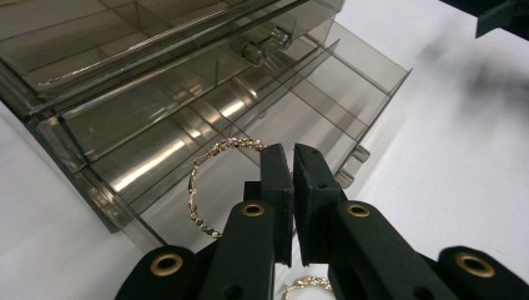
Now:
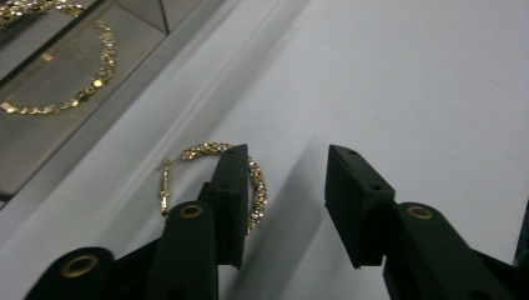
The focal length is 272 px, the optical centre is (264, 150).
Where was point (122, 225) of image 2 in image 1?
out of view
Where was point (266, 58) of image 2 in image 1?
hidden
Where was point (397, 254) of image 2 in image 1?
on the gripper
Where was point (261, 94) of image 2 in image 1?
hidden
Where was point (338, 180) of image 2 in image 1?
on the gripper
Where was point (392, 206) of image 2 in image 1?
on the gripper
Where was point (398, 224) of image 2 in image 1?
on the gripper
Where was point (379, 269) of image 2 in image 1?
on the gripper
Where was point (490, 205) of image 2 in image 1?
out of view
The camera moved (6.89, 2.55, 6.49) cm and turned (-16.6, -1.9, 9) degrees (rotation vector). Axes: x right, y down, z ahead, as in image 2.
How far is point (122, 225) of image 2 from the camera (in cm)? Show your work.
Same point in image 1: out of view, so can't triangulate
Depth by eye: about 11.0 cm
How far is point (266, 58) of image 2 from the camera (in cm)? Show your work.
Same point in image 1: hidden, so can't triangulate
Depth by eye: about 14.3 cm
